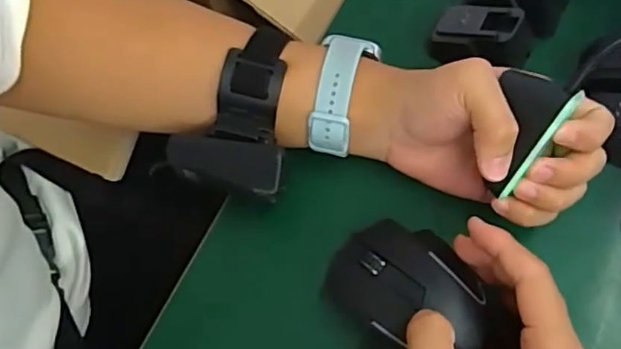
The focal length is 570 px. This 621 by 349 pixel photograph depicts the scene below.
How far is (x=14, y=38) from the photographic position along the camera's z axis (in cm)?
33.5

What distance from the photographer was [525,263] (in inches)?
10.34

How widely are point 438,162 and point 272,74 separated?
0.370ft

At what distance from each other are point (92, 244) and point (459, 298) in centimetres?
33.3

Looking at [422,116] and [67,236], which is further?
[67,236]

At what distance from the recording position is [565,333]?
241 millimetres

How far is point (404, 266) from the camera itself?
316 mm

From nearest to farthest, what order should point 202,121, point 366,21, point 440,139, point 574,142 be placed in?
1. point 574,142
2. point 440,139
3. point 202,121
4. point 366,21

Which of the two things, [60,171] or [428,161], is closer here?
[428,161]

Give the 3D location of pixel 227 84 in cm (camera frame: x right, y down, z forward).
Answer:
(-4.6, -5.2, 34.4)

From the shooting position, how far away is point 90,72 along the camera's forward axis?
374 mm

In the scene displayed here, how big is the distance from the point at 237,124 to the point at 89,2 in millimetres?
112

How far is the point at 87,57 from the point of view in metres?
0.372

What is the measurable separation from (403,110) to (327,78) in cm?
5.3

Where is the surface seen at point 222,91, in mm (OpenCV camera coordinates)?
(-49, -48, 346)

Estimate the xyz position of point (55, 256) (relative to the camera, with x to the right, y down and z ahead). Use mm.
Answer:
(-204, 68, 500)

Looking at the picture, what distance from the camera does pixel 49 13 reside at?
36.8 centimetres

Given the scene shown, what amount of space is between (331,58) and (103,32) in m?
0.137

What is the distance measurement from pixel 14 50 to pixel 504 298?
0.304 m

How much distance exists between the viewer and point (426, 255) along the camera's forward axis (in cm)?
31.7

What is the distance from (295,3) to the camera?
0.458 metres

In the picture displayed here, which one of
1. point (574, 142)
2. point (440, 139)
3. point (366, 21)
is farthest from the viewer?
point (366, 21)

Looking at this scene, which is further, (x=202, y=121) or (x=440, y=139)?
(x=202, y=121)
